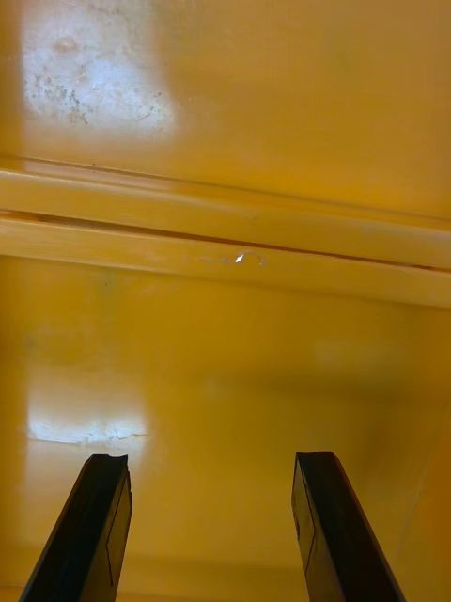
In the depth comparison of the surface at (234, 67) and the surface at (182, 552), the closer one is the surface at (234, 67).
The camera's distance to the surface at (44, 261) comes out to 21 centimetres.
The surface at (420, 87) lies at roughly 19 centimetres from the camera.
